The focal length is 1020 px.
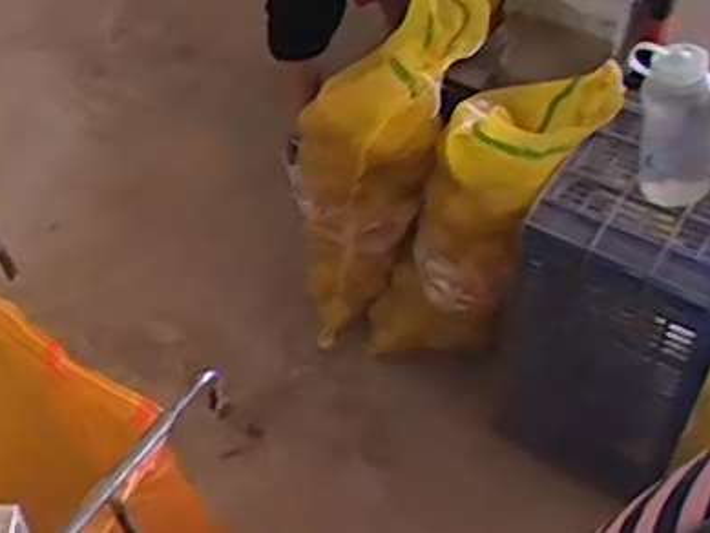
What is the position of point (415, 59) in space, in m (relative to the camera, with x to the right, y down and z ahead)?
(0.078, -0.267, 1.309)

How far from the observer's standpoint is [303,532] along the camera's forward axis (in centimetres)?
150.1

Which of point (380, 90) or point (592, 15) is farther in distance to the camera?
point (592, 15)

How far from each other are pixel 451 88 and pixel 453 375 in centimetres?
43.7

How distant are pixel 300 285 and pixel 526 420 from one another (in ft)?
1.365

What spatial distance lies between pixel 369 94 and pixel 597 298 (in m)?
0.394

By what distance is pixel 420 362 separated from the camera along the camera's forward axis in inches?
64.10

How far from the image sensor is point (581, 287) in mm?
1291

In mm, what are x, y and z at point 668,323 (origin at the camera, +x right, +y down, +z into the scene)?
(394, 72, 1273)

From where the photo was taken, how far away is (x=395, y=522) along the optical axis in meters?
1.548

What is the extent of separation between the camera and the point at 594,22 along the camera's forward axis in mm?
1488

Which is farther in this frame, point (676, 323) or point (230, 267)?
point (230, 267)

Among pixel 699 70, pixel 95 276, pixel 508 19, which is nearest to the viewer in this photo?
pixel 699 70

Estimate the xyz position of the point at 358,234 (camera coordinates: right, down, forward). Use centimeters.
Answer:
(0.6, -4.9, 155.1)

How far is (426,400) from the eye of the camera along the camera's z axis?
1586 millimetres

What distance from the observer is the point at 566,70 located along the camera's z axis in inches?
61.89

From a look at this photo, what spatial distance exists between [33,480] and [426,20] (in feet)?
2.449

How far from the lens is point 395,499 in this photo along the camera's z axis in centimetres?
155.8

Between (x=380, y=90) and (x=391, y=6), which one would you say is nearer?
(x=380, y=90)

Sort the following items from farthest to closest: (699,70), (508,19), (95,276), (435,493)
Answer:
(95,276)
(435,493)
(508,19)
(699,70)

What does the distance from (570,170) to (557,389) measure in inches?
13.11

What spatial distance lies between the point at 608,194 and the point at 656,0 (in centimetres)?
34.5

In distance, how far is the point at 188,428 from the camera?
60.92 inches
